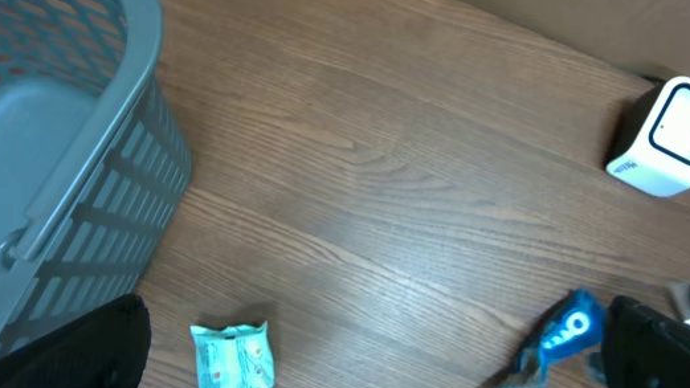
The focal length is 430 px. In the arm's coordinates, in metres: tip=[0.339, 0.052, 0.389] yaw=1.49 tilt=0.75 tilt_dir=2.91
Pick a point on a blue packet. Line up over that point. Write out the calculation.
Blue packet: at (560, 331)
Spot straight below the gripper: (316, 298)
Error right in the picture ≈ 0.261 m
Error up in the picture ≈ -0.031 m
Picture right, in the arm's axes = (cos(yaw), sin(yaw)) = (cos(1.49), sin(1.49)) = (0.081, 0.997)
Picture up, in the arm's axes = (-sin(yaw), cos(yaw)) = (-0.997, 0.081)
Move = error right * picture right + error up * picture up = 0.261 * (0.081, 0.997) + (-0.031) * (-0.997, 0.081) = (0.052, 0.258) m
Target = tip + move = (0.339, 0.052) + (0.052, 0.258) = (0.391, 0.310) m
Distance to move = sqrt(0.052^2 + 0.258^2) = 0.263 m
Lined up already (within 0.02 m)? 0.263 >= 0.02, so no
